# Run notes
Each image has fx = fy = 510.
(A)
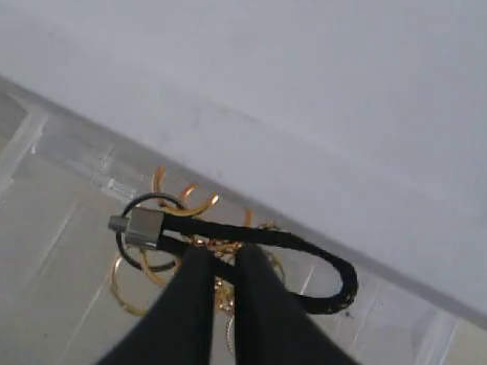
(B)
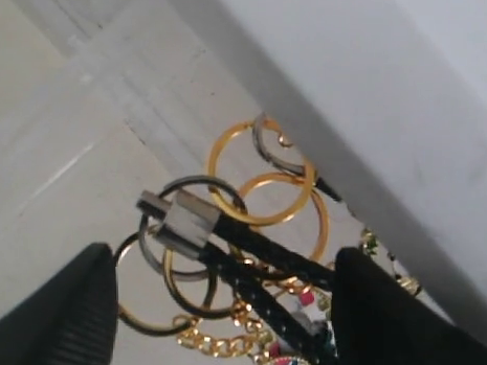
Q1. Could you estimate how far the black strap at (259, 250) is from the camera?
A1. 5.3 in

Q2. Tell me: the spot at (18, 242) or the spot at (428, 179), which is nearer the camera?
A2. The spot at (428, 179)

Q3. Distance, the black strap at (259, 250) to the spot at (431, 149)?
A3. 2.7 in

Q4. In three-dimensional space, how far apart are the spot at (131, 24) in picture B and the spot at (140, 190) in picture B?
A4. 3.9 in

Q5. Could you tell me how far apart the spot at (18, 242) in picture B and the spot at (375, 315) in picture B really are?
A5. 9.6 in

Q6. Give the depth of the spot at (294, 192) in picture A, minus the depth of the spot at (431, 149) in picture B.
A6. 2.2 in

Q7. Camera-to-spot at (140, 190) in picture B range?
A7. 11.8 in

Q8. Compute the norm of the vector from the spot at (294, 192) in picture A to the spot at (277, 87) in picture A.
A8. 1.1 in

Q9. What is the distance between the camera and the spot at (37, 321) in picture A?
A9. 14.2 in

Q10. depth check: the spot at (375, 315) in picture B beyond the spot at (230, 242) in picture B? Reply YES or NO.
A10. NO

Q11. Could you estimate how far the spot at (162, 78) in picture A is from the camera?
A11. 5.3 in

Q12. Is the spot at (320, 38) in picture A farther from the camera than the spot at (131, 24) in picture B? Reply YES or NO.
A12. NO

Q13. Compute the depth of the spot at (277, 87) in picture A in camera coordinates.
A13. 5.3 in

